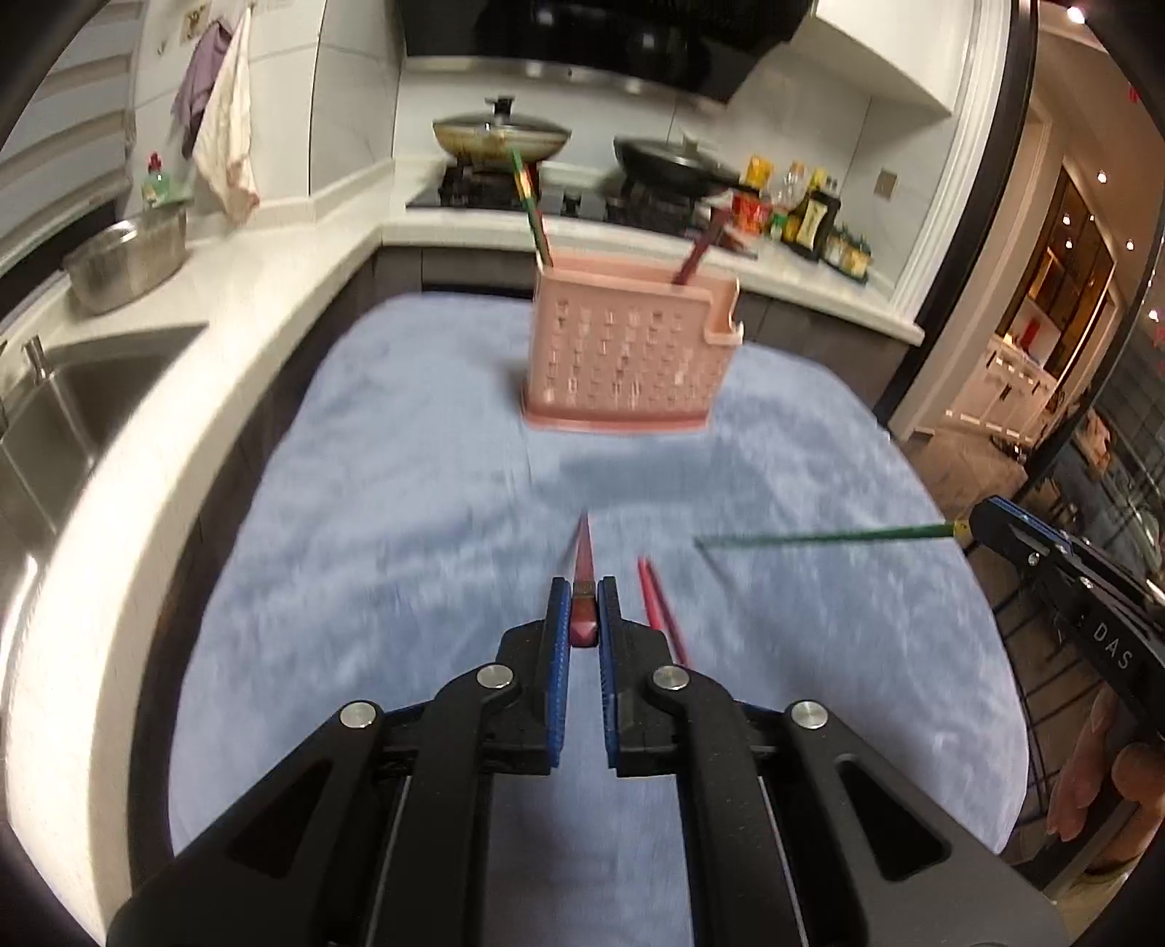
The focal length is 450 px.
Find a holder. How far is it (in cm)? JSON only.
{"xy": [627, 357], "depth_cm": 36.1}
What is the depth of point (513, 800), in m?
0.19
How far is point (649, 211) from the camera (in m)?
0.93
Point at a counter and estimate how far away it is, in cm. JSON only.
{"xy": [277, 277], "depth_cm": 44.8}
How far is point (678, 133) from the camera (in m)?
1.03
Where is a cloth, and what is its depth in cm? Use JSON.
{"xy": [408, 509], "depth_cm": 30.8}
